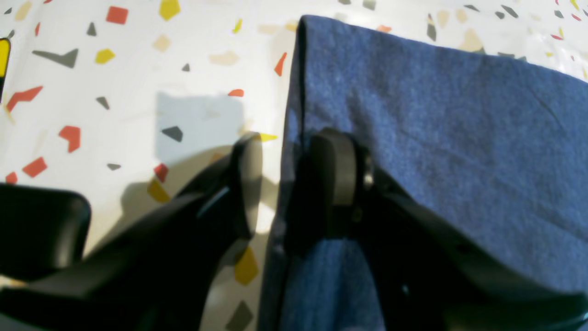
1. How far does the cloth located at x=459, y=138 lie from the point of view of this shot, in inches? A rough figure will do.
It's roughly 5 inches from the lens.
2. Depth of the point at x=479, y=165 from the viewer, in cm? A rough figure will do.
13 centimetres.
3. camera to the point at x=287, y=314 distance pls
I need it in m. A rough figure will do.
The camera is 0.10 metres from the point at x=287, y=314.
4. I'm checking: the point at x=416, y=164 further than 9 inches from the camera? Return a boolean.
False
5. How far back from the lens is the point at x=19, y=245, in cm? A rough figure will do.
Somewhere near 10 centimetres.
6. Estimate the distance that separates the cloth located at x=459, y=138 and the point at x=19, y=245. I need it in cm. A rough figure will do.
About 21 centimetres apart.
